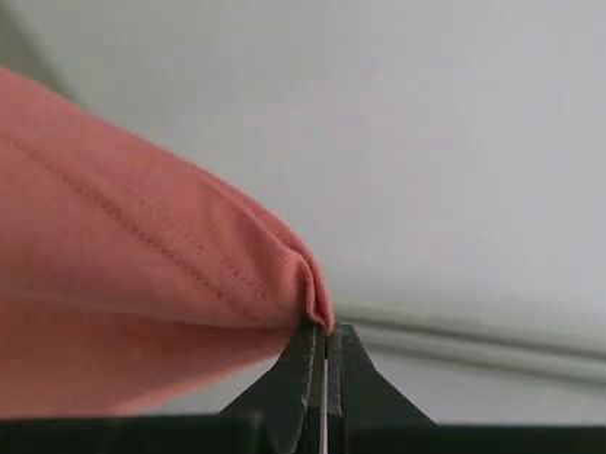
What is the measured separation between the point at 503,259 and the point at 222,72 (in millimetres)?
213

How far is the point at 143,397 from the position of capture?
0.16 m

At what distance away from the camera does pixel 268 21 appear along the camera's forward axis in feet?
1.01

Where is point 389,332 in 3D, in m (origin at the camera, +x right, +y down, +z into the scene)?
(0.073, 0.089, 0.471)

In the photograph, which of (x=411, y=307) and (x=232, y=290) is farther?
(x=411, y=307)

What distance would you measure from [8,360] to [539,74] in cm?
24.8

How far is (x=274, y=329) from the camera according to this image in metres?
0.15

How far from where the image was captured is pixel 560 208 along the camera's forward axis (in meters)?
0.32

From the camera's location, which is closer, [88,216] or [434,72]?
[88,216]

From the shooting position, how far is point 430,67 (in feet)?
0.95

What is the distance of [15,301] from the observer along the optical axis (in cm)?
17.4

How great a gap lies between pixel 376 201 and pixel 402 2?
5.45 inches

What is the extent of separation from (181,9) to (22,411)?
23.6 centimetres

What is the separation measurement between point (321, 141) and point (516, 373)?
23.3 cm

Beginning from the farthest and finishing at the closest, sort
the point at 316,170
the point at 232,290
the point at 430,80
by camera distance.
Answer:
the point at 316,170, the point at 430,80, the point at 232,290

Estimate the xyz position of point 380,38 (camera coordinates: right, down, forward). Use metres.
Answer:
(0.039, -0.094, 0.288)

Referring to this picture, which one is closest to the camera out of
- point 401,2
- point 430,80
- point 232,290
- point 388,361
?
point 232,290

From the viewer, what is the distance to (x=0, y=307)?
0.574 ft

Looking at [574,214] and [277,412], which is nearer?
[277,412]

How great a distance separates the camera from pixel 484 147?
31.0 cm

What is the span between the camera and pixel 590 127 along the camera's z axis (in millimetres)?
275

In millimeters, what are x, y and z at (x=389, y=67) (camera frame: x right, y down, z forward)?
(45, -82, 299)

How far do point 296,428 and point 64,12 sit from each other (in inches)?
14.19
